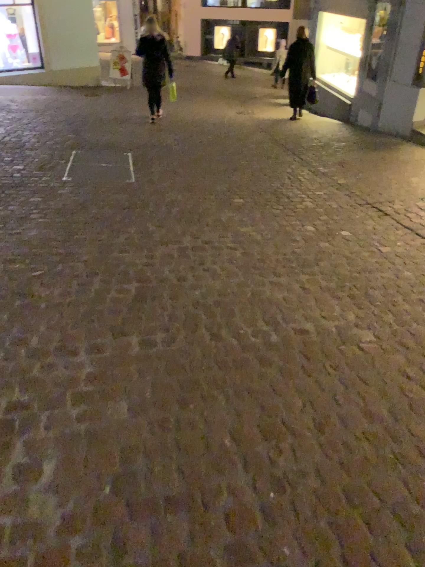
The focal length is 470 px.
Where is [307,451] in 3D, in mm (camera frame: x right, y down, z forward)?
(331, 600, 1611)

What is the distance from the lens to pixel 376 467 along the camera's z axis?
1570mm

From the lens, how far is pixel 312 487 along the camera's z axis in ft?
4.86

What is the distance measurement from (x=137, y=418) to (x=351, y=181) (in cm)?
394

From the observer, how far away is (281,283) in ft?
8.95

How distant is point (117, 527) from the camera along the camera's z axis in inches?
52.0

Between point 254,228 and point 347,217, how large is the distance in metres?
0.93

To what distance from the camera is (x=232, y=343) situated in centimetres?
217

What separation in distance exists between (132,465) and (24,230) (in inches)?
86.5

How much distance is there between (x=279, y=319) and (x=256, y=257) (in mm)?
737

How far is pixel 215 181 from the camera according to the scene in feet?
14.9

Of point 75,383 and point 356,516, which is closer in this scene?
point 356,516

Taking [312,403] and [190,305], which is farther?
[190,305]

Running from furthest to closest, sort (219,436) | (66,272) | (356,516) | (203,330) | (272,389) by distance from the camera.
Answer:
1. (66,272)
2. (203,330)
3. (272,389)
4. (219,436)
5. (356,516)

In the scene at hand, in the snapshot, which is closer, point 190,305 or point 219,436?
point 219,436

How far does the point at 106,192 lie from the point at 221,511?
10.4 feet

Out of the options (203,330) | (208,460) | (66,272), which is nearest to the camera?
(208,460)

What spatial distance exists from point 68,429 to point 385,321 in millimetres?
1648

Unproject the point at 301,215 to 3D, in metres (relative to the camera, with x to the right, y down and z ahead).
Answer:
(0.74, -0.52, 3.86)

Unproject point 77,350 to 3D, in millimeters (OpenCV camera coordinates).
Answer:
(-587, 318, 2049)

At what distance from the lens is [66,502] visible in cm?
138

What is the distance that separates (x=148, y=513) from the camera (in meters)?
1.37

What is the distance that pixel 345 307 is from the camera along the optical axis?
2.53 meters
